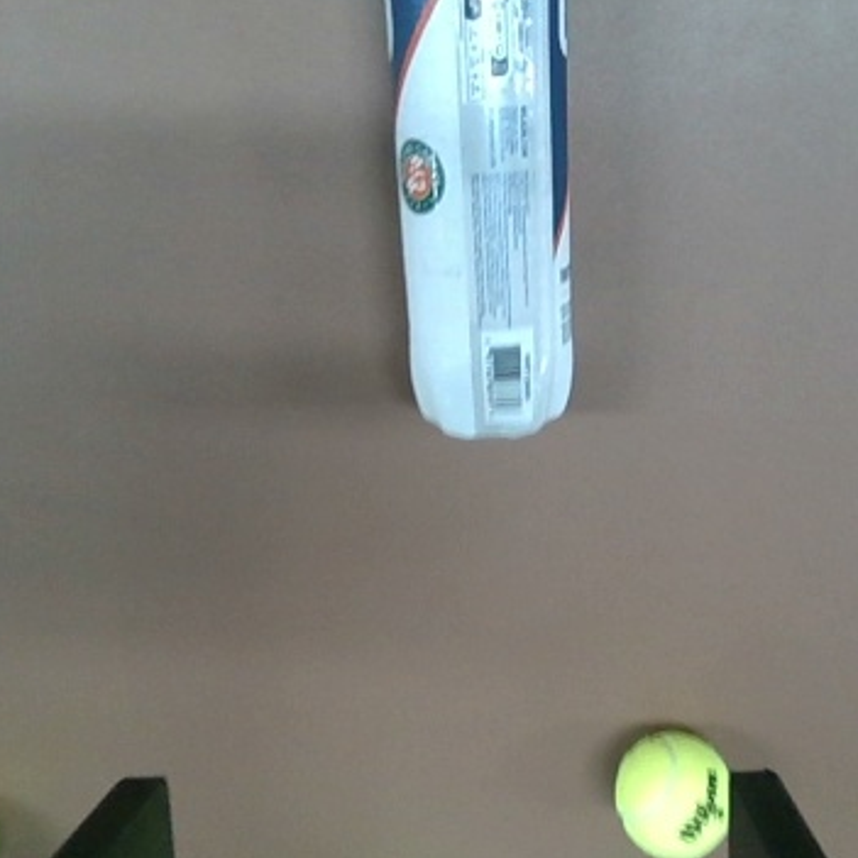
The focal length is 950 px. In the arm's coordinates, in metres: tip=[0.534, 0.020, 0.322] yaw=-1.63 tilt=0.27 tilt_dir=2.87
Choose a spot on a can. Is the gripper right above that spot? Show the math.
Can: pixel (482, 169)
Spot straight below the gripper: (517, 355)
Error right in the image ~ -0.013 m
Error up in the image ~ 0.077 m
Image right, in the arm's axes = (cos(yaw), sin(yaw)) = (cos(-1.63), sin(-1.63)) = (-0.059, -0.998)
Image up, in the arm's axes = (-sin(yaw), cos(yaw)) = (0.998, -0.059)
Move = error right * image right + error up * image up = -0.013 * (-0.059, -0.998) + 0.077 * (0.998, -0.059) = (0.078, 0.008) m
Goal = tip + move = (0.534, 0.020) + (0.078, 0.008) = (0.612, 0.028) m
Length of the move = sqrt(0.078**2 + 0.008**2) = 0.078 m
Lined up (within 0.02 m)? 0.078 >= 0.02, so no
